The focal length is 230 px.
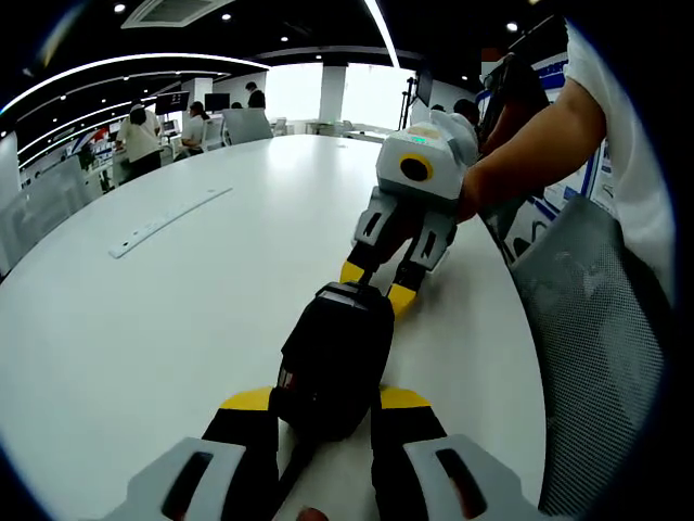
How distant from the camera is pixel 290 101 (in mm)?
4758

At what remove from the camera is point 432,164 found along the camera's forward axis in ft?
0.495

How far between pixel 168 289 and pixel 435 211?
29.1 cm

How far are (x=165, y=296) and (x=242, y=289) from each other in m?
0.091

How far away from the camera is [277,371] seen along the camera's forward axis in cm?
15.9

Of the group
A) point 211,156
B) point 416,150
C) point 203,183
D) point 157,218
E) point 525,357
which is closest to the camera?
point 416,150

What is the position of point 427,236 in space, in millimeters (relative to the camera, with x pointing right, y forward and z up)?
(83, 194, 35)

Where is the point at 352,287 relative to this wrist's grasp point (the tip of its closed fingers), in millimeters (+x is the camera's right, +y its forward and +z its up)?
(5, 2, 52)

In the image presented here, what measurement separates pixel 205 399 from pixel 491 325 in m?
0.285

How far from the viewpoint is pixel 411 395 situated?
93mm

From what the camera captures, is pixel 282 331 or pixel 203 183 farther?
pixel 203 183

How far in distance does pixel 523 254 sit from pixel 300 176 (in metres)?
0.533

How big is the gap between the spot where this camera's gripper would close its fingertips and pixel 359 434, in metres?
0.051

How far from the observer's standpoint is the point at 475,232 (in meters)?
0.402

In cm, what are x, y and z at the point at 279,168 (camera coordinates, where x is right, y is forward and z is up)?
(-16.4, 61.1, 31.0)

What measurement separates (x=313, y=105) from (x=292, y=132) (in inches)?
37.22

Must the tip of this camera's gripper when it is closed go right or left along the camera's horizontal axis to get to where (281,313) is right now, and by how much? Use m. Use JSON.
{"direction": "left", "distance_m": 0.053}

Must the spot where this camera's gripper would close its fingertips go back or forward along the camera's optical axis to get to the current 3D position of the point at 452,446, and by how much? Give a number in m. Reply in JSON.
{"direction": "back", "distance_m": 0.064}

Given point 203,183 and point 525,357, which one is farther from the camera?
point 203,183

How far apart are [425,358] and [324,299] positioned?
5.13 inches

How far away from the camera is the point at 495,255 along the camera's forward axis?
0.339 m

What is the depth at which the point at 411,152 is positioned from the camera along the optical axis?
152mm

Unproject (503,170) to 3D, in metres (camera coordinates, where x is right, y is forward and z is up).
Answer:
(0.202, 0.201, 0.124)

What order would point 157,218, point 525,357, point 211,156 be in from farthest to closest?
point 211,156
point 157,218
point 525,357

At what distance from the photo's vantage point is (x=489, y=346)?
188 millimetres

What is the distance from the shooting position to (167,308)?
0.616ft

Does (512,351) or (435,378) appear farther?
(512,351)
